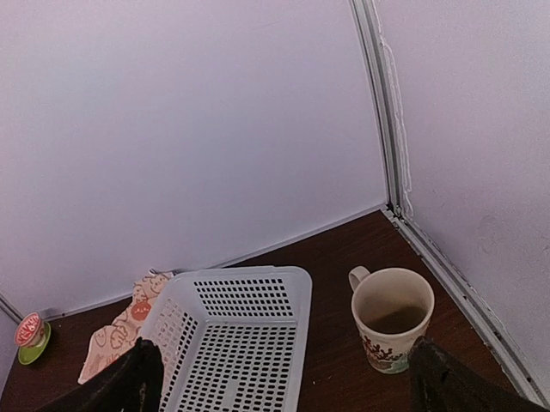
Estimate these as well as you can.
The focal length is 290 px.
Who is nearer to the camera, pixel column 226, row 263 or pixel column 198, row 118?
pixel column 198, row 118
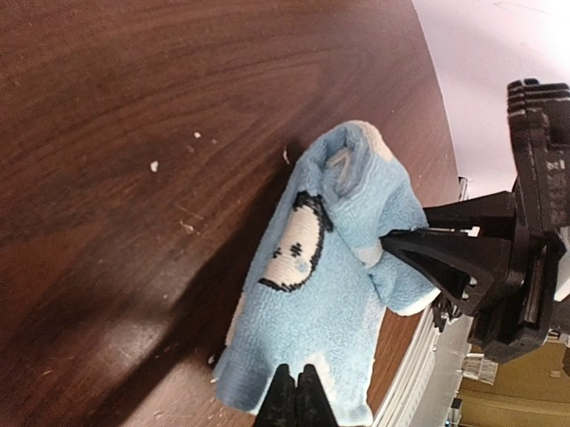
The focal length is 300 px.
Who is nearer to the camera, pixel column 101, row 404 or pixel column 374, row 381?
pixel column 101, row 404
